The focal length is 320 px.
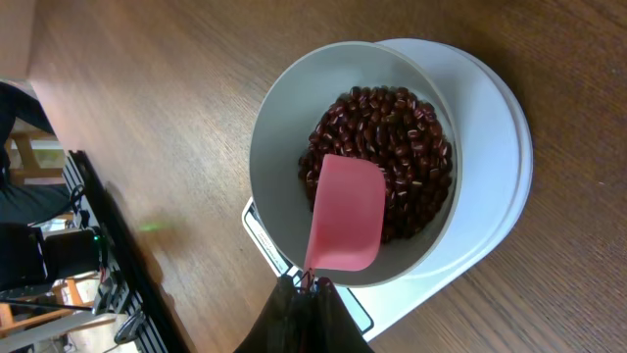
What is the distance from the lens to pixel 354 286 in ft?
0.505

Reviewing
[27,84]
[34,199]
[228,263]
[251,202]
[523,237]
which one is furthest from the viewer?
[34,199]

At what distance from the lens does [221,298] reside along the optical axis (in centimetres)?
35.7

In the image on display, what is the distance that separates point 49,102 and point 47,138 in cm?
128.2

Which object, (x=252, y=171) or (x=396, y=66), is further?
(x=252, y=171)

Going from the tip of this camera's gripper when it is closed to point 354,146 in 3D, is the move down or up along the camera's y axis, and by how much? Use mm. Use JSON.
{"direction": "up", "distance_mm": 52}

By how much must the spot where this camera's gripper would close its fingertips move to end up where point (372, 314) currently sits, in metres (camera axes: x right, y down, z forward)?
(0.043, 0.061, 0.126)

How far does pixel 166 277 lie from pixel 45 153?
168.0 centimetres

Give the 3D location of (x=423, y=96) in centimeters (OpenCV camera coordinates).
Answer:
(5.9, -4.1, 16.5)

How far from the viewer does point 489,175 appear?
15.9cm

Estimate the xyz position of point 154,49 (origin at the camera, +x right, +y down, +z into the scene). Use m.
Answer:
(-0.203, -0.164, 0.410)

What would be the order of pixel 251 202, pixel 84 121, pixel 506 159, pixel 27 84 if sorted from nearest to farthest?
pixel 506 159
pixel 251 202
pixel 84 121
pixel 27 84

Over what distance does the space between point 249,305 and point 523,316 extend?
0.799 feet

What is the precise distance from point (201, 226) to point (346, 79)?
26.5cm

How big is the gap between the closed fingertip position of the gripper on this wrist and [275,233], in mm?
93

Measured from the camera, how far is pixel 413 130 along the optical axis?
0.553 ft

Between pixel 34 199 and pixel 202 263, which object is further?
pixel 34 199

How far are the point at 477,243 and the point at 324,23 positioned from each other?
199 mm

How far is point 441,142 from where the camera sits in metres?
0.161

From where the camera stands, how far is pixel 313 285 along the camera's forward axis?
0.278ft

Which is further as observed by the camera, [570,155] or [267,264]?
[267,264]

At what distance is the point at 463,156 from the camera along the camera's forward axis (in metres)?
0.163

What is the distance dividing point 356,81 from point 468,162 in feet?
0.251

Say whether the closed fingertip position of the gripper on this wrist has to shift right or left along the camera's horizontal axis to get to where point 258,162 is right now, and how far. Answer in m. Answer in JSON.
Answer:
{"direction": "left", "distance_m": 0.032}

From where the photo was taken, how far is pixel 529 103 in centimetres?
17.9

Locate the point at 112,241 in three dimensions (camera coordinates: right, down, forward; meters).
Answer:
(-0.295, 0.098, 0.469)

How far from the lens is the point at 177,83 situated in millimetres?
383
